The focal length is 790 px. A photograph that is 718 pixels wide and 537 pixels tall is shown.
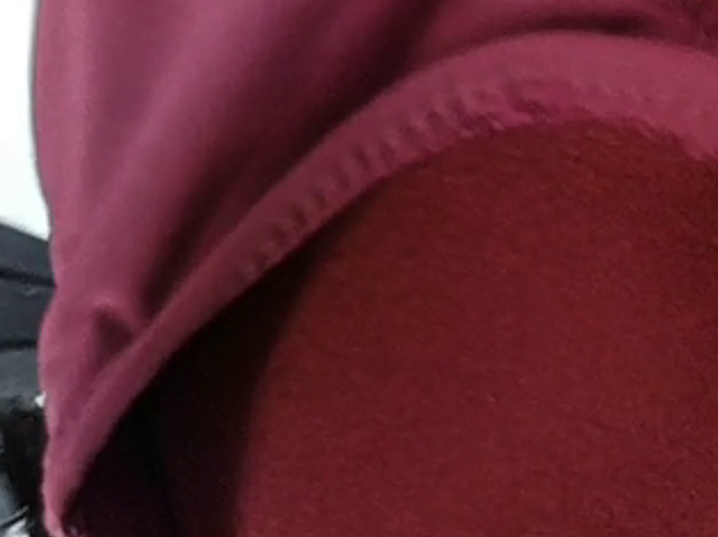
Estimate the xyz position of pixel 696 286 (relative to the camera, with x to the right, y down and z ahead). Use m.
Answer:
(0.041, 0.002, 0.091)

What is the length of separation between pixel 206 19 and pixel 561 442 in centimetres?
7.5

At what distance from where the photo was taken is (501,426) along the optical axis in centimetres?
9.4

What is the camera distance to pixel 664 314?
0.09 m

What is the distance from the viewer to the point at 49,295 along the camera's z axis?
0.12m

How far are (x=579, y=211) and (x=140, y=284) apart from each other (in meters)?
0.06

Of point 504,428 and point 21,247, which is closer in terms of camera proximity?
point 504,428

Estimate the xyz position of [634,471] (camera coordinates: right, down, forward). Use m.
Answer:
(0.033, 0.024, 0.087)

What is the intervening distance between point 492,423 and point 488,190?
0.099ft

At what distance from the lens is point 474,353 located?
9.8 centimetres

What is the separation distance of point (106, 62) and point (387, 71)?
0.138 feet

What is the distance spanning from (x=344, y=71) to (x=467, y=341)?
1.62 inches

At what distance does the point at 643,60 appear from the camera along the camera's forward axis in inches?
3.59

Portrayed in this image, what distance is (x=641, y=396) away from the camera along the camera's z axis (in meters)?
0.09

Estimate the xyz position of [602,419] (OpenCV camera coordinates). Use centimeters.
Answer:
(3.0, 1.8, 9.1)

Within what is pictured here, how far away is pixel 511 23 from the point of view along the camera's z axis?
104mm

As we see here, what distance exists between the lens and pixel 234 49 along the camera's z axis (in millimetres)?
107

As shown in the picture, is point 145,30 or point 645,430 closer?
point 645,430

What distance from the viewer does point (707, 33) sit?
3.57 inches
